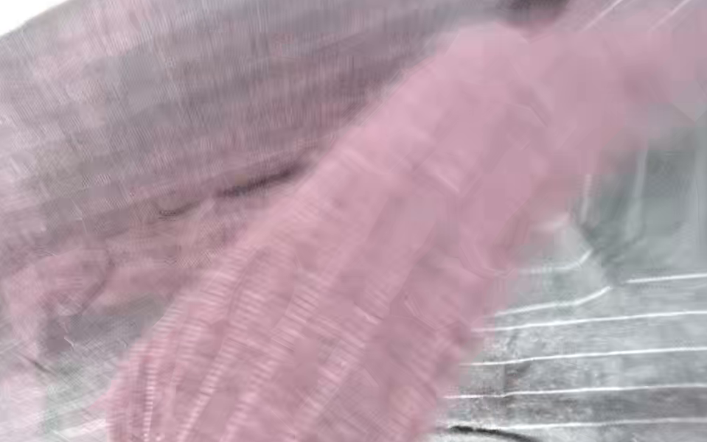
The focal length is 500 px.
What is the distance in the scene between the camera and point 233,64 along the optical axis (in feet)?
0.68

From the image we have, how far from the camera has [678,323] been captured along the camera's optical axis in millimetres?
199

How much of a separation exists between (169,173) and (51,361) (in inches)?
3.82

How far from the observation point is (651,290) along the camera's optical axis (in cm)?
19.9

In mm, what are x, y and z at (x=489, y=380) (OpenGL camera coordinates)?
(48, -56, -199)

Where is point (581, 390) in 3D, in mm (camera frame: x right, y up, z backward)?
(77, -58, -200)

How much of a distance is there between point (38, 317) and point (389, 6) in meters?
0.19

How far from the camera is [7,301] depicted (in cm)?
19.6

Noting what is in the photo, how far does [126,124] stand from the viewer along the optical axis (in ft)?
0.67

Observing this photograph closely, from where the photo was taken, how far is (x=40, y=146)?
0.20 m

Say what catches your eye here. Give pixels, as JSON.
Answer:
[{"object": "pinstriped cloth", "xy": [281, 418]}]

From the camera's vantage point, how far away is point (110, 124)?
8.02 inches

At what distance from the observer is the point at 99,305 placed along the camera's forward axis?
19.8 cm

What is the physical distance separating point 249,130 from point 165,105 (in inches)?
1.50
